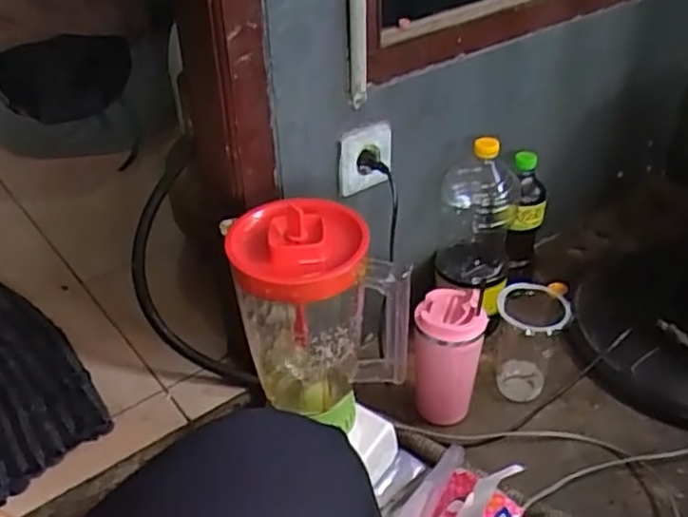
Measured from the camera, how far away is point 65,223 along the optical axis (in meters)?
1.26

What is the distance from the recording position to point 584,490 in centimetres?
82.2

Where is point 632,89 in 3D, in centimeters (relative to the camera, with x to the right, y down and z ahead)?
(50.0, -29.2, 120.8)

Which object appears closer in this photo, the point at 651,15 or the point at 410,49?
the point at 410,49

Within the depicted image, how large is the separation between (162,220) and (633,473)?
82.0 cm

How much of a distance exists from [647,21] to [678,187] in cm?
37.9

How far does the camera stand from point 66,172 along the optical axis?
143.4 centimetres

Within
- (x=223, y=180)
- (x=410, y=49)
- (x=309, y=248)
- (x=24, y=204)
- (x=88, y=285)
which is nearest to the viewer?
(x=309, y=248)

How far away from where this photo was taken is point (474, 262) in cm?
98.2

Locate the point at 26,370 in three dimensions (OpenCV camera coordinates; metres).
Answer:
(-0.434, 0.153, 0.953)

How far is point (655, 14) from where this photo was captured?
1117 millimetres

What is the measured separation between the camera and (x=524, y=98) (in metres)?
1.01

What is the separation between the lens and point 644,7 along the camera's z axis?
108.1cm

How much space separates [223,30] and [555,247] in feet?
2.44

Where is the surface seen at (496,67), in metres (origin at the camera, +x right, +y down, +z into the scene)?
(0.207, -0.259, 0.947)

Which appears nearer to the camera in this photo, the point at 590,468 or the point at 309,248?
the point at 309,248

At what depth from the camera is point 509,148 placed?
105.1 centimetres

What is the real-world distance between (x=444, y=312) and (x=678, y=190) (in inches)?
30.01

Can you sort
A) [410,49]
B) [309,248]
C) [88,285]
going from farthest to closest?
[88,285] → [410,49] → [309,248]

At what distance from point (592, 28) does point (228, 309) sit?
661mm

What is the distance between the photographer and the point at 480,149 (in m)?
0.90

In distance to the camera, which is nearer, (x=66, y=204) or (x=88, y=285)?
(x=88, y=285)

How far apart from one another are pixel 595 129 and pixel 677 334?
384mm
